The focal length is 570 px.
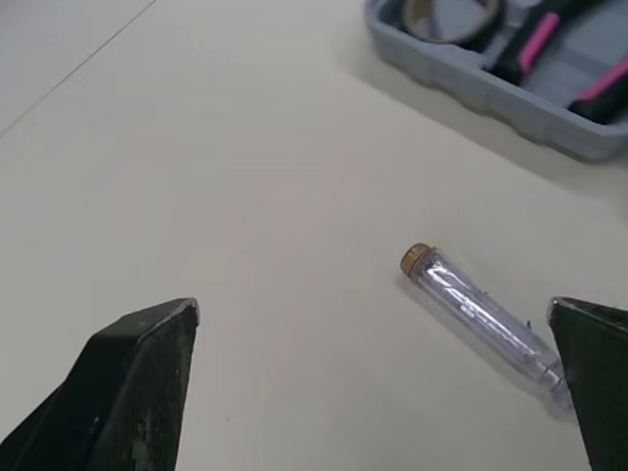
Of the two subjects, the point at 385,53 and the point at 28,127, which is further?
the point at 28,127

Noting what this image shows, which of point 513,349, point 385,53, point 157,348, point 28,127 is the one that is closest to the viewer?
point 157,348

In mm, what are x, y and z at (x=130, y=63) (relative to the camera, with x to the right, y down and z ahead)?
(-96, -90, 305)

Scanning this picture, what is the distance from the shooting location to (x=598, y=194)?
201 mm

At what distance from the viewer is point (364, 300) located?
0.663 ft

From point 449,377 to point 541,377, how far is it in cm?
2.8

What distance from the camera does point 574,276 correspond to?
0.617ft

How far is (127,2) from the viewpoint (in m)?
0.335

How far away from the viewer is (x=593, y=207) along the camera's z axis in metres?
0.199

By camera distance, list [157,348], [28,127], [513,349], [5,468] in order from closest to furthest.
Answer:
[5,468] < [157,348] < [513,349] < [28,127]

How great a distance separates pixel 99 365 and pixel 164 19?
0.286 meters

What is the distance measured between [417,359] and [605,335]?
11.0cm

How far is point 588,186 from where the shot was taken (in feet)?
0.667

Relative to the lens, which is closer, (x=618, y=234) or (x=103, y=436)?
(x=103, y=436)

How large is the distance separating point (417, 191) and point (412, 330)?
2.23 inches

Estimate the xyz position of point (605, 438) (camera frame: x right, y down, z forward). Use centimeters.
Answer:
(4.3, 3.0, 8.1)

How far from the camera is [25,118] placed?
304 millimetres

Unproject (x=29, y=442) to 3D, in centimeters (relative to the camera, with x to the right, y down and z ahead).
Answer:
(-3.0, 2.2, 6.0)

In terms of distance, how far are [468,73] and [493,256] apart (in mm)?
70

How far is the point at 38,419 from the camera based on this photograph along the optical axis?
62 mm

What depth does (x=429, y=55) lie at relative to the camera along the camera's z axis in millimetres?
224

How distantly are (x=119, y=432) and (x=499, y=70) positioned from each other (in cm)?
19.8

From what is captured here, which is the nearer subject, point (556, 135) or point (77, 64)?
point (556, 135)
